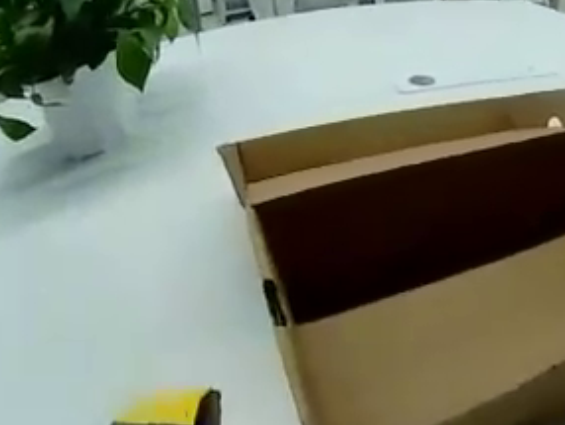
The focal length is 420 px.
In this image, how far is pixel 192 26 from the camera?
0.549 m

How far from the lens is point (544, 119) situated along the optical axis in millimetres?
344

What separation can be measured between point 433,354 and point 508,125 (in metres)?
0.293

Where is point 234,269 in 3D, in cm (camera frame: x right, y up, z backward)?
(-4.0, -4.5, -33.3)

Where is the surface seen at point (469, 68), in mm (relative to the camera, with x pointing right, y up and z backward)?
(291, 236, -593)

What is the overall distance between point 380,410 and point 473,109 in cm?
32.5

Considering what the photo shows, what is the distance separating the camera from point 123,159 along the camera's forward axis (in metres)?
0.517

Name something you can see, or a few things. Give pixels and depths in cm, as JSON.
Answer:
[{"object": "open shoe box", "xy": [486, 273], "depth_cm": 27.5}]

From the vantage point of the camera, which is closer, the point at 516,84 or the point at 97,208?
the point at 97,208

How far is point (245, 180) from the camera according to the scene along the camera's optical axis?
38.4 centimetres

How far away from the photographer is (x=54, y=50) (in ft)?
1.317

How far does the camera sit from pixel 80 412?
0.250 meters

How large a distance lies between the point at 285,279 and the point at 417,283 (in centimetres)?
9.5

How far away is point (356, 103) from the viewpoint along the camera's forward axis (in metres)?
0.530

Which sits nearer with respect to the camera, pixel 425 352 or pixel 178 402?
pixel 178 402

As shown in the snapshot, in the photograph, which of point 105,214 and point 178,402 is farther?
point 105,214

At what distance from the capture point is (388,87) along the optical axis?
1.826ft

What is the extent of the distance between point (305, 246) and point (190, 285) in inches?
4.67
